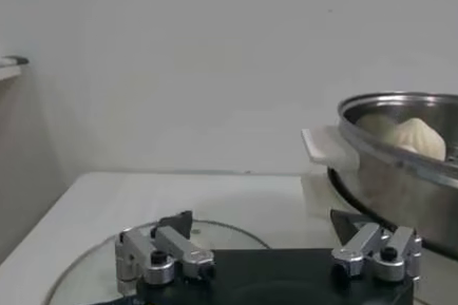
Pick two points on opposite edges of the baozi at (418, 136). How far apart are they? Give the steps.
Actual size ≈ 6.3 cm
Opposite edges: (394, 128), (445, 145)
Apparent size = √((445 − 394)² + (145 − 128)²) = 54 px
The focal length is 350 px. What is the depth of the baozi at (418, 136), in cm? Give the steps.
Distance = focal length × actual size / apparent size = 350 × 6.3 / 54 = 40.8 cm
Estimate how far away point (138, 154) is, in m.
0.71
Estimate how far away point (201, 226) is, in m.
0.54
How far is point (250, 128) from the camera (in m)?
0.69
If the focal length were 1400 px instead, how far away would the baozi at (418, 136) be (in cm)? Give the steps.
Distance = focal length × actual size / apparent size = 1400 × 6.3 / 54 = 163.3 cm
